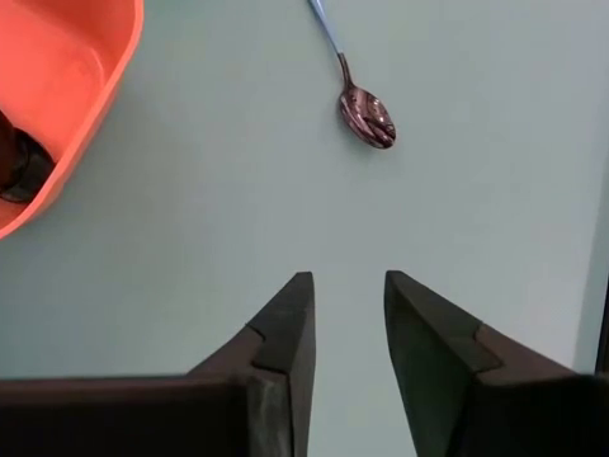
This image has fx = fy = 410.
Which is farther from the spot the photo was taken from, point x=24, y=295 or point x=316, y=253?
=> Point x=316, y=253
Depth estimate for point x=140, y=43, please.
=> ~24.7 cm
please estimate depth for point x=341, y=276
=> ~28.6 cm
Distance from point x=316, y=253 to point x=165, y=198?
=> ~10.3 cm
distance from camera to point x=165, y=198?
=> ~24.6 cm
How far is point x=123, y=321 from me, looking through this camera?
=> ~22.7 cm
